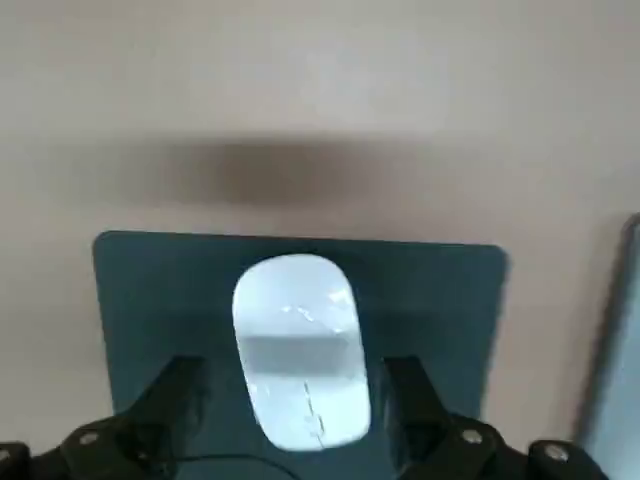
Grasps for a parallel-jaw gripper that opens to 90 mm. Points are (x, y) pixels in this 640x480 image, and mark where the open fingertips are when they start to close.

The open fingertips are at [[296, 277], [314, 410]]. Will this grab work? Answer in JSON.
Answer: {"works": false, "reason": "too_narrow"}

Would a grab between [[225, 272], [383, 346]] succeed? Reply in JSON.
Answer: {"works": true}

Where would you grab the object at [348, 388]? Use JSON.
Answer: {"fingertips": [[229, 351], [381, 333]]}

